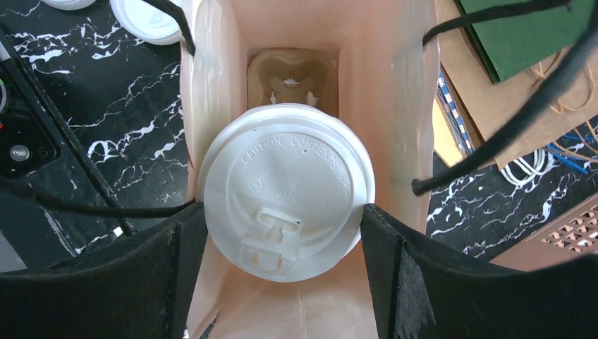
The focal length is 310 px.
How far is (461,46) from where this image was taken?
40.1 centimetres

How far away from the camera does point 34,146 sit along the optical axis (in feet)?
1.211

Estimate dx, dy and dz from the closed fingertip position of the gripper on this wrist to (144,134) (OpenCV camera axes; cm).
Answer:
(-19.0, -6.6, 23.9)

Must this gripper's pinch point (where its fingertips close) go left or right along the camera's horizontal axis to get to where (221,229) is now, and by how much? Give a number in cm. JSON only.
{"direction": "left", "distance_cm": 2.9}

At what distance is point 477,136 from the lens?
41.2 centimetres

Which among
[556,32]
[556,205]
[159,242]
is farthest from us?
[556,205]

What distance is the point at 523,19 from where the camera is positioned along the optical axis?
1.297ft

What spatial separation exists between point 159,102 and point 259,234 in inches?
12.44

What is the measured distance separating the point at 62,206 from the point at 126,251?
38.5cm

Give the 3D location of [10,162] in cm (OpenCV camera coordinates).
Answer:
(-35.0, -1.2, 36.6)

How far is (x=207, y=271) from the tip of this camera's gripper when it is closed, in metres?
0.053

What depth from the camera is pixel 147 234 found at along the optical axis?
0.100m

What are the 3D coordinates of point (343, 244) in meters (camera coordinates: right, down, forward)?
(0.021, 0.034, 0.145)

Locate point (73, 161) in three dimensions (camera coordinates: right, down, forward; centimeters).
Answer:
(-28.3, -1.4, 37.9)

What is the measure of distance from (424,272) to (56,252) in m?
0.460

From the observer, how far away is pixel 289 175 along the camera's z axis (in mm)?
137

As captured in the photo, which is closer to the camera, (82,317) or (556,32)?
(82,317)

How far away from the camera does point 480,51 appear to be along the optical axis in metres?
0.392

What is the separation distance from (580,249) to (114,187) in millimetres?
641

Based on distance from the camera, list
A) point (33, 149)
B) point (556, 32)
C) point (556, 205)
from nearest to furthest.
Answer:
point (33, 149) → point (556, 32) → point (556, 205)

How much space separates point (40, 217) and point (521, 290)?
48.6 cm

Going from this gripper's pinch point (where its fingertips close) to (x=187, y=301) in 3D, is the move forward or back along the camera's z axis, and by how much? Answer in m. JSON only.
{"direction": "back", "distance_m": 0.031}

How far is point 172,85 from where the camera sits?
390 millimetres

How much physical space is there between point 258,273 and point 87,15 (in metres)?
0.408

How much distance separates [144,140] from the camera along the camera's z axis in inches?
15.31

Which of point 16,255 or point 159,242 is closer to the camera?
point 159,242
